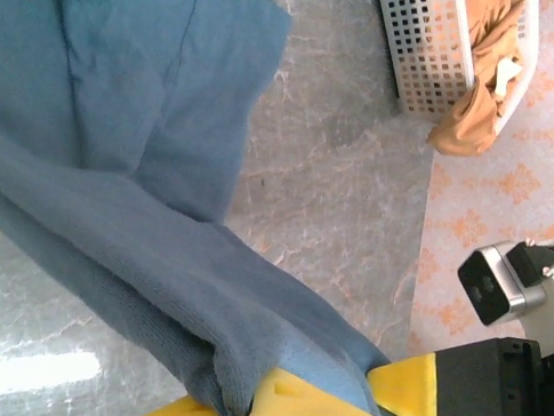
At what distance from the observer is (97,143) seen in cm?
27.8

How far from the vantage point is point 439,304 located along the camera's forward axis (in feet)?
2.400

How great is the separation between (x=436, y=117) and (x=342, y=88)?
129mm

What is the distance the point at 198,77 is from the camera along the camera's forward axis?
34.3cm

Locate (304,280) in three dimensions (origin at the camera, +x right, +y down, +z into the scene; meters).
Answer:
(0.029, 0.078, 0.485)

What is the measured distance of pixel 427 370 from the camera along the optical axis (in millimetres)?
230

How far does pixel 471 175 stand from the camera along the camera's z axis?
0.730m

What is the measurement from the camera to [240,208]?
40.6cm

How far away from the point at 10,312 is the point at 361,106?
1.380 ft

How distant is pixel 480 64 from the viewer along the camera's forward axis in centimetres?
53.7

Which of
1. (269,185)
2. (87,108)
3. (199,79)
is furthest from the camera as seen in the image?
(269,185)

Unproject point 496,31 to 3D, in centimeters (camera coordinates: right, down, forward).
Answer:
(25.5, -20.6, 55.7)

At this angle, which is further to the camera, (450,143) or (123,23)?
(450,143)

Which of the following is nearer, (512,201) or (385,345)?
(385,345)

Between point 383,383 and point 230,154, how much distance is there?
0.704 feet

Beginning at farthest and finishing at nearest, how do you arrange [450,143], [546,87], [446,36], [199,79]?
[546,87] > [450,143] > [446,36] > [199,79]

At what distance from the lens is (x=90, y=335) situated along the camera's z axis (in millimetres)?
306

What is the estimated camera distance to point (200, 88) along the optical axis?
0.345m

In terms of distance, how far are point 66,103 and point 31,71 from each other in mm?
26

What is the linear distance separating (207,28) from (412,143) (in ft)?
1.250

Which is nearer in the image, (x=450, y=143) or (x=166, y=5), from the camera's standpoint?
(x=166, y=5)

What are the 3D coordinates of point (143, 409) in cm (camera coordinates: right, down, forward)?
(-10.7, 16.2, 34.4)

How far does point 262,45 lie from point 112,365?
0.289 m
